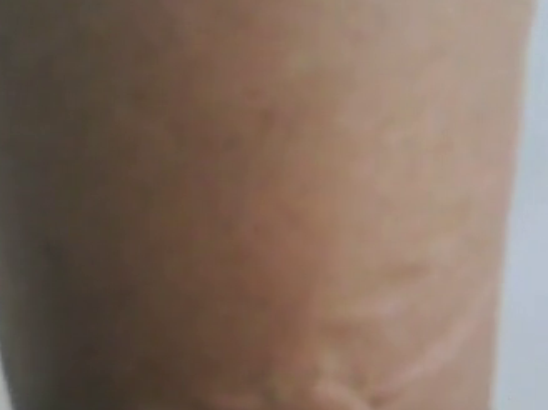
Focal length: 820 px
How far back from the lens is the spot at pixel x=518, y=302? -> It's about 33.9 cm away.
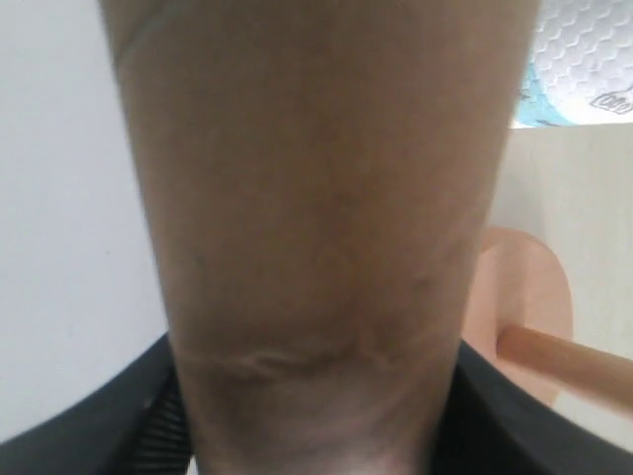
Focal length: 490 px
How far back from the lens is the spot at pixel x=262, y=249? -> It's about 6.4 cm away.
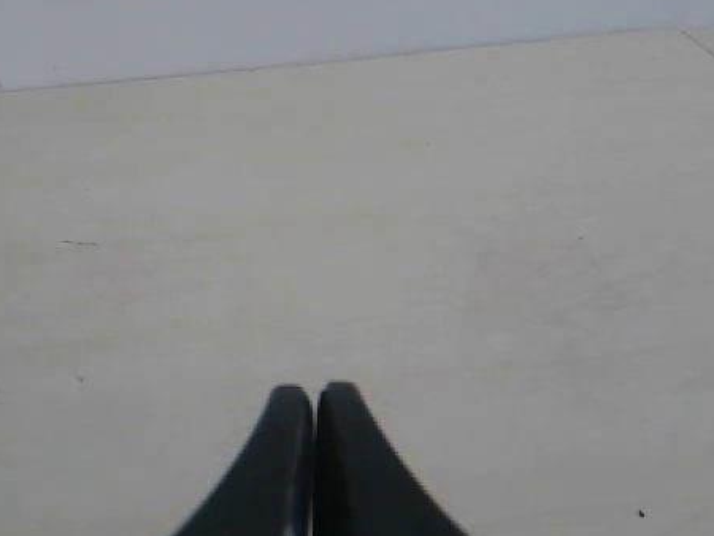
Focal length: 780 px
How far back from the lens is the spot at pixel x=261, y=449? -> It's about 9.5 cm away.
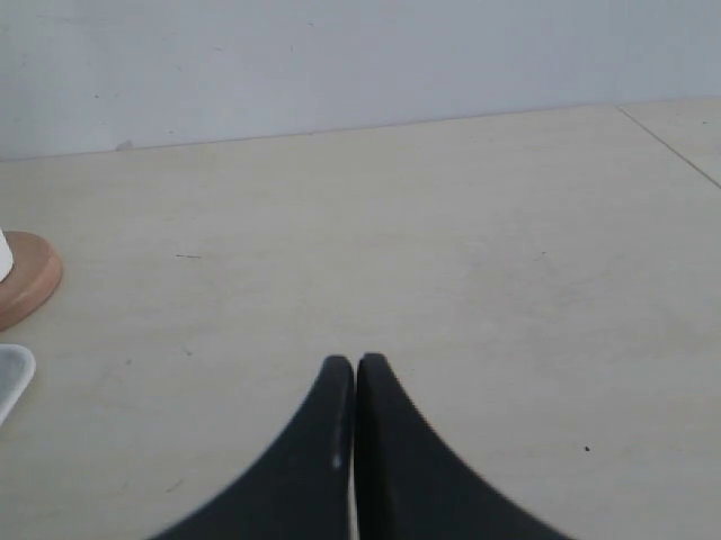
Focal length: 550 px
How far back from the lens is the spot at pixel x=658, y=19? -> It's about 61.1 cm away.
